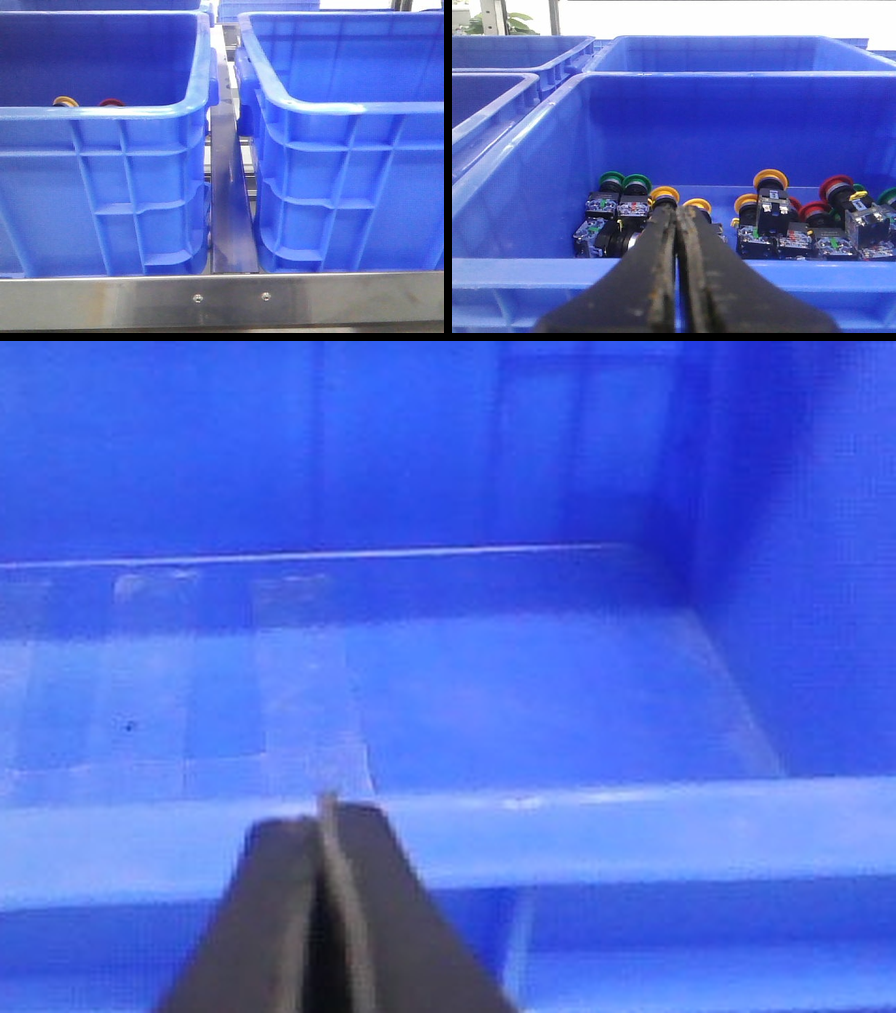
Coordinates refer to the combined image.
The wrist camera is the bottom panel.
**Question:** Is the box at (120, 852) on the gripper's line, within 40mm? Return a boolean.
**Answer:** True

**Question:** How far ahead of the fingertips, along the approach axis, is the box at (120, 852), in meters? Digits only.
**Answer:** 0.026

